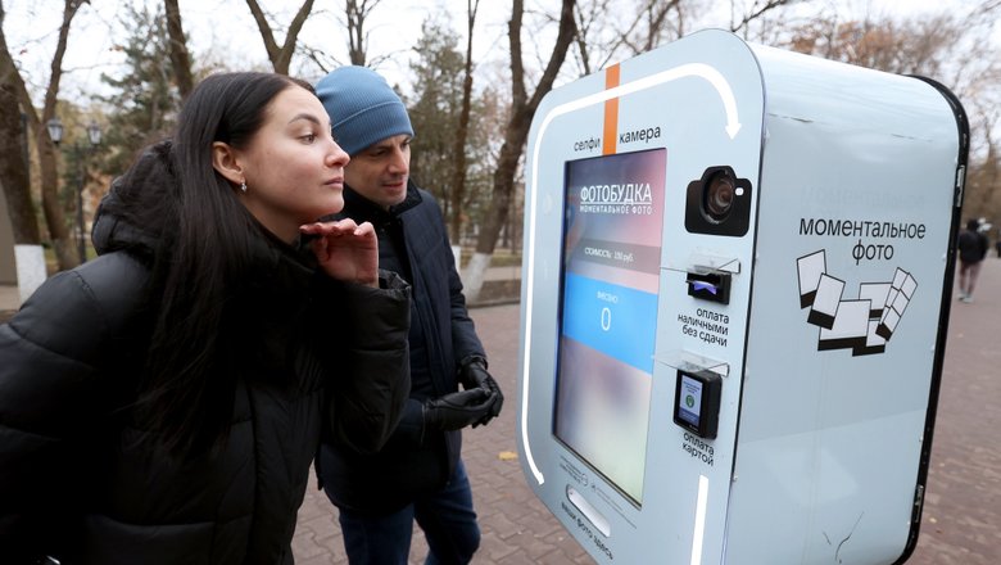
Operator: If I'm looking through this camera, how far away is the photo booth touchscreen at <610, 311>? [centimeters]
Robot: The depth is 131.7 cm.
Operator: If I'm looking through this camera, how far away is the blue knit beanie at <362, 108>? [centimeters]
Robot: The depth is 112.8 cm.
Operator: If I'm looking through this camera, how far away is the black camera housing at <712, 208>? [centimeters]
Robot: The depth is 101.8 cm.
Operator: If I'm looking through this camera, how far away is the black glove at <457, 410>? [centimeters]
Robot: The depth is 118.1 cm.
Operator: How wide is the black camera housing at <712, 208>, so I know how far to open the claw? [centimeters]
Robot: Around 10.4 cm, I'd say.
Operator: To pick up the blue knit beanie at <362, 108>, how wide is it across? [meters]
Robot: Looks like 0.177 m.
